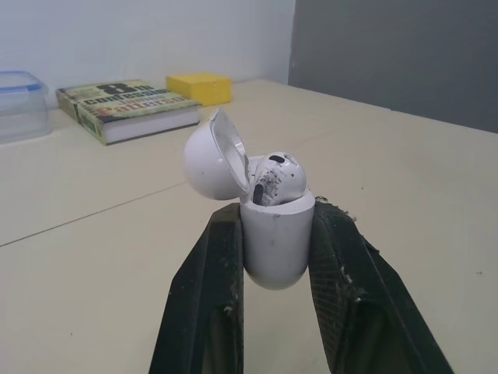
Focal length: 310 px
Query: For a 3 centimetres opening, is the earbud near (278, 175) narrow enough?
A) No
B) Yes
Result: B)
